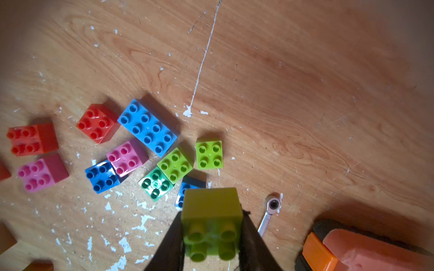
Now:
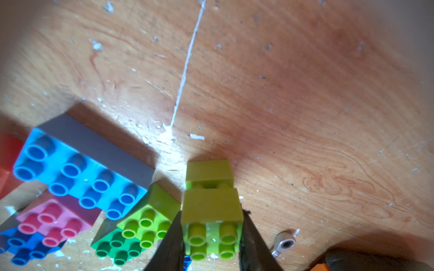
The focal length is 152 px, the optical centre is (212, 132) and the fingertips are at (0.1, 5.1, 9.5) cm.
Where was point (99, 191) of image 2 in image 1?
[154, 132]
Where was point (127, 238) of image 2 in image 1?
[162, 171]
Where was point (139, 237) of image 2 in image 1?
[169, 171]
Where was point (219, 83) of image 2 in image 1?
[214, 83]
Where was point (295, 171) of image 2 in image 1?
[265, 137]
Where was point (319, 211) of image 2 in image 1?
[293, 175]
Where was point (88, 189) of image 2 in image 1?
[148, 133]
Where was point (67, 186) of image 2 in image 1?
[140, 128]
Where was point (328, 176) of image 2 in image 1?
[289, 142]
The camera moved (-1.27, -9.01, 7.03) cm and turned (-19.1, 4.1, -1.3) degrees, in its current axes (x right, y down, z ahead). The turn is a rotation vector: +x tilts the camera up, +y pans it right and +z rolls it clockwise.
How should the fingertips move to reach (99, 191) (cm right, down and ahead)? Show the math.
Same point in image 1: (154, 132)
Lens distortion: small
With the camera's turn undone = (154, 132) rotated by (19.1, -4.1, 1.3) degrees = (138, 77)
Shift in y = 77 - 191 = -114 px
Pixels from centre = 77 - 132 = -55 px
Depth = (focal length × move down - pixels from centre × move ahead) / shift = (152 × (-9.01) - (-55) × 7.03) / (-114) = (-1369.52 - (-386.65)) / (-114) = -982.87 / (-114) = 8.6 cm
Right of the camera ≈ -6.4 cm
Down from the camera ≈ 3.1 cm
From the fingertips = (right, down, depth) - fingertips = (-6.4, 3.1, 8.6) - (0.1, 5.1, 9.5) = (-6.5, -2.0, -0.9) cm
Between the fingers? no
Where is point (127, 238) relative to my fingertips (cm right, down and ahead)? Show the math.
Same point in image 1: (162, 171)
Lens distortion: small
With the camera's turn undone = (162, 171) rotated by (19.1, -4.1, 1.3) degrees = (151, 119)
Shift in y = 119 - 238 = -119 px
Pixels from centre = 119 - 132 = -13 px
Depth = (focal length × move down - pixels from centre × move ahead) / shift = (152 × (-9.01) - (-13) × 7.03) / (-119) = (-1369.52 - (-91.39)) / (-119) = -1278.13 / (-119) = 10.7 cm
Right of the camera ≈ -6.0 cm
Down from the camera ≈ 6.9 cm
From the fingertips = (right, down, depth) - fingertips = (-6.0, 6.9, 10.7) - (0.1, 5.1, 9.5) = (-6.1, 1.8, 1.2) cm
Between the fingers? no
